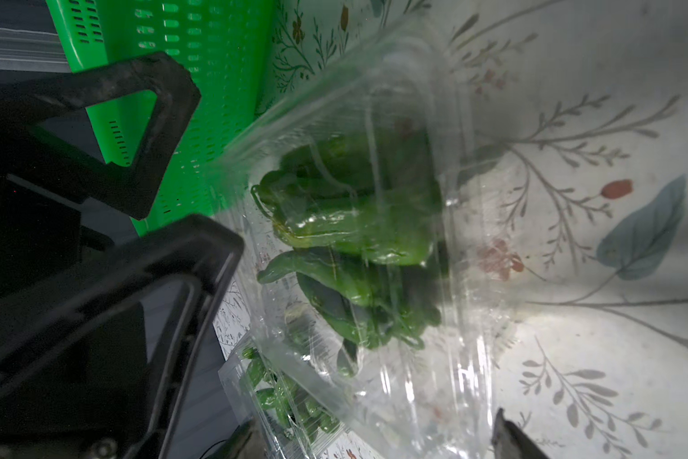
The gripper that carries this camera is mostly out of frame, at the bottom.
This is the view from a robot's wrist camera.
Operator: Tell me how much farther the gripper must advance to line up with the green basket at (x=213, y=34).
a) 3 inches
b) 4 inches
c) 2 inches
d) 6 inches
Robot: d
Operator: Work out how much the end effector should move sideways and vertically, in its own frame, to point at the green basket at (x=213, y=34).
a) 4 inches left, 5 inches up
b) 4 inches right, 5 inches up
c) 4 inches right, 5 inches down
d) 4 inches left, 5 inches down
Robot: a
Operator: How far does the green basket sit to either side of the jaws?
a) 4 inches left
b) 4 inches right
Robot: a
